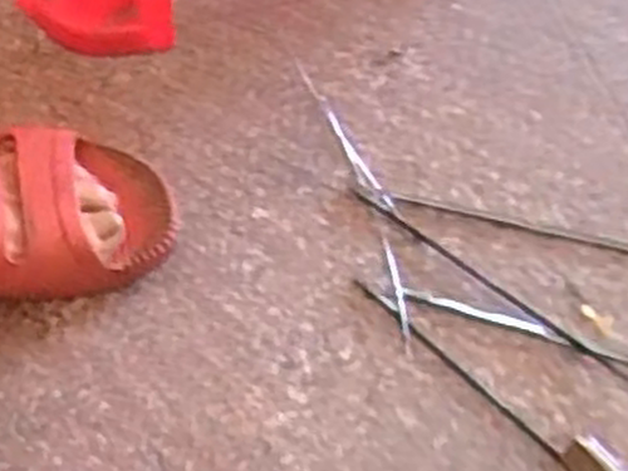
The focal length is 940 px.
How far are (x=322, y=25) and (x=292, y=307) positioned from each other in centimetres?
19.2

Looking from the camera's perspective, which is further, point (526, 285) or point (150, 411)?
point (526, 285)

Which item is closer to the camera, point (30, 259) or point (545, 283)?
point (30, 259)

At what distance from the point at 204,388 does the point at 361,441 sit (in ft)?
0.26

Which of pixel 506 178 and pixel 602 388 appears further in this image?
pixel 506 178

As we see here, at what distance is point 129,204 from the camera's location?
1.573 feet

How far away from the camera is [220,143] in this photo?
1.727ft

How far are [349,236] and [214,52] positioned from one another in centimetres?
14.8

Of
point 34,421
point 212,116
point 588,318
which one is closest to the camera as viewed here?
point 34,421

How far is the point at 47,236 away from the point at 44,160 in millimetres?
50

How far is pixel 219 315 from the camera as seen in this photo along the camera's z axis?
0.47 metres

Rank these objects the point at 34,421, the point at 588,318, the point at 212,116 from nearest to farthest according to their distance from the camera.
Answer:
the point at 34,421 → the point at 588,318 → the point at 212,116

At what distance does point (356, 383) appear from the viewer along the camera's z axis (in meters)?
0.46

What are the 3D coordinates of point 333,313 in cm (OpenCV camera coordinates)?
(0.9, 3.9, 47.8)

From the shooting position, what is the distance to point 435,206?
0.51m

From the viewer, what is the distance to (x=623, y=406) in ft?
1.53

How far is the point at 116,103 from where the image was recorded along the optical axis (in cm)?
53.9

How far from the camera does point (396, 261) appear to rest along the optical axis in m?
0.49

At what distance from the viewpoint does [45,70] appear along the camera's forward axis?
1.804 ft

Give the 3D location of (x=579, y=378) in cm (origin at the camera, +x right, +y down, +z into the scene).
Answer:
(12.7, 6.9, 47.0)

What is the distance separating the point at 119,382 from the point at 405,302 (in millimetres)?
149

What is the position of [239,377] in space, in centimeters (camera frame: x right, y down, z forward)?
(-3.7, 7.0, 45.9)

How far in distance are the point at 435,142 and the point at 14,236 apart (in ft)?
0.78
